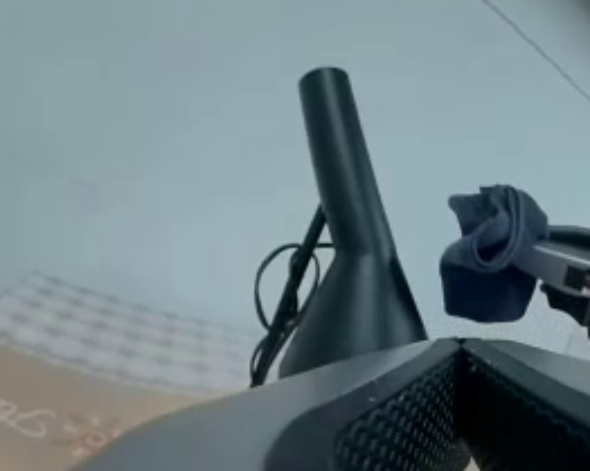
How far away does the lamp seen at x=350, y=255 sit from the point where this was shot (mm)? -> approximately 245 millimeters
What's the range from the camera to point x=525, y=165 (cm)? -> approximately 123.1 centimeters
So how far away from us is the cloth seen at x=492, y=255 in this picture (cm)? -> approximately 24.2 centimeters
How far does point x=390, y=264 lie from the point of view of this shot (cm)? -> approximately 24.1 centimeters
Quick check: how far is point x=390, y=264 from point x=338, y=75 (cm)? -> approximately 15.8 centimeters
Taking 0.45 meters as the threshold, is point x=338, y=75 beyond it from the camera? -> no
